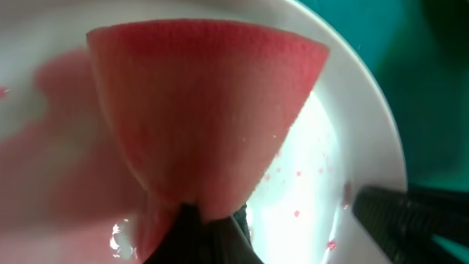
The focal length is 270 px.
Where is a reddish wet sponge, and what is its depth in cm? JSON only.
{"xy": [205, 81], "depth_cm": 7.4}
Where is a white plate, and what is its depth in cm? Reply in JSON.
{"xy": [18, 17], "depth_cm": 7.8}
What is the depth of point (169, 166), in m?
0.080
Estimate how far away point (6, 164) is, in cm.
9.3
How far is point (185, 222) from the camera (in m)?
0.072
